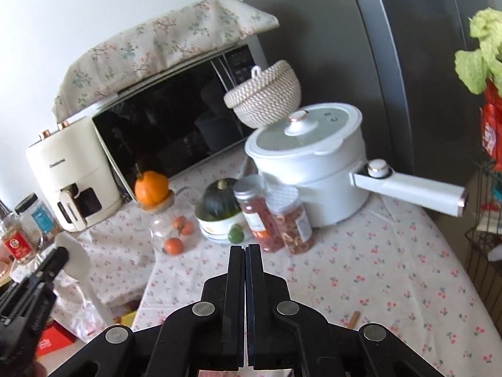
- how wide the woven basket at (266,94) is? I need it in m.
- 0.11 m.
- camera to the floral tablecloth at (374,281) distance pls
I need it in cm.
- 38 cm.
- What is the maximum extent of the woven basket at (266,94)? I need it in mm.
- 160 mm.
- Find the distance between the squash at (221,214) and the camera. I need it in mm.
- 578 mm.
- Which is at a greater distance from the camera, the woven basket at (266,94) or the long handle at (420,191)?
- The woven basket.
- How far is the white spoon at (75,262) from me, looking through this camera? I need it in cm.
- 25 cm.
